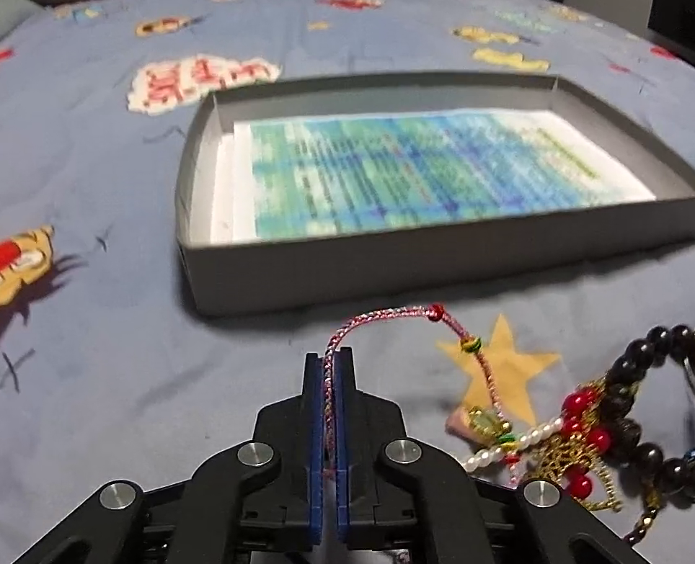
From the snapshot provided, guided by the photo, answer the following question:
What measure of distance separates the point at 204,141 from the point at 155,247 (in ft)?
0.286

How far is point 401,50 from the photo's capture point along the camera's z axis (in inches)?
18.75

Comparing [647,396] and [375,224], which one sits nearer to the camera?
[647,396]

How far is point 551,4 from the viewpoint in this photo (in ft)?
3.157

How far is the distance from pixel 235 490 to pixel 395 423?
38mm

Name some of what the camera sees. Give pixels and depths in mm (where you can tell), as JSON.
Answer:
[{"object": "grey shallow box", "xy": [445, 252], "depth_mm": 174}, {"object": "pink braided cord bracelet", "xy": [381, 317]}]

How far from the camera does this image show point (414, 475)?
0.243 feet

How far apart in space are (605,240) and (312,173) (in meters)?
0.170

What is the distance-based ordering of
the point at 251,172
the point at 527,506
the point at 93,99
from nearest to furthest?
1. the point at 527,506
2. the point at 251,172
3. the point at 93,99

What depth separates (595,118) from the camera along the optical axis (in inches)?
11.80

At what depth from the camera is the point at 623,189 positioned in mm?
262

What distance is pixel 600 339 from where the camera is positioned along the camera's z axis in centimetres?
17.5

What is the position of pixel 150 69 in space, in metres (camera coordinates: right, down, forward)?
(-0.213, -0.228, 0.407)

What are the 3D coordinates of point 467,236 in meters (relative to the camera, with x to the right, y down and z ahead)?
(0.047, -0.018, 0.171)

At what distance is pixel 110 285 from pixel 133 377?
5.5cm

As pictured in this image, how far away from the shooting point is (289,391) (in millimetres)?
152

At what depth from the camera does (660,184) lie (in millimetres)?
245

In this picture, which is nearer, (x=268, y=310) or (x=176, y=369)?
(x=176, y=369)
